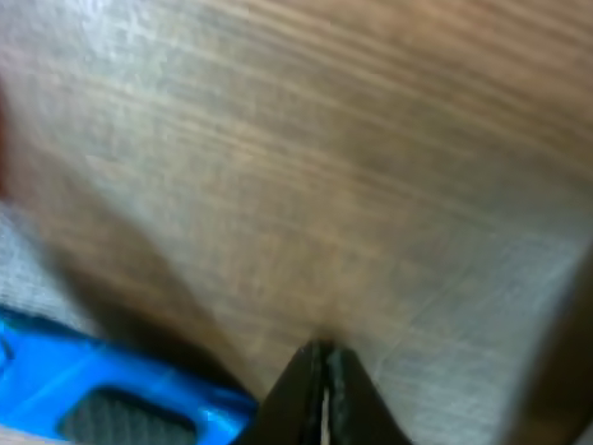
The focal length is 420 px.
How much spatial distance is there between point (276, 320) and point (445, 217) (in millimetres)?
44

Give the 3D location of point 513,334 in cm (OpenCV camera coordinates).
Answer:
(5.2, 2.7, 9.5)

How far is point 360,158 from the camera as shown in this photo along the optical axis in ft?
0.277

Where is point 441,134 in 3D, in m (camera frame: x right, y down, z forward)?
(0.030, -0.018, 0.082)

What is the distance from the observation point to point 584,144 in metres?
0.082

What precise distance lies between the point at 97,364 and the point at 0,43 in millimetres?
67

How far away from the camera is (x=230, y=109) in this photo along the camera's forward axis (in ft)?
0.271

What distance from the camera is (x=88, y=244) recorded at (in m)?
0.092

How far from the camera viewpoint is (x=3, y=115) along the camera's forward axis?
0.276 feet

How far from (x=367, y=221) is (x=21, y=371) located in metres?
0.082

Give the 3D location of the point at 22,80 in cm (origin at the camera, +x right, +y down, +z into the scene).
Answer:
(-5.2, -2.7, 8.2)

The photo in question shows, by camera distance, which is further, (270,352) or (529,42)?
(270,352)

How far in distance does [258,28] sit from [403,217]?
4.7 cm

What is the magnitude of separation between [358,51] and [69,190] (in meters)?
0.065

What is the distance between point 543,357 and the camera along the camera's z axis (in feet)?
0.315

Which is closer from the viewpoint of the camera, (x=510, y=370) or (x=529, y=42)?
(x=529, y=42)

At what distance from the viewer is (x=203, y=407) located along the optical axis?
98 mm

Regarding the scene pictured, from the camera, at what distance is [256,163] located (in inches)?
3.36

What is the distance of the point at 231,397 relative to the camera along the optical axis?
0.100m

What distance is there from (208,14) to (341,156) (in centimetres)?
3.6
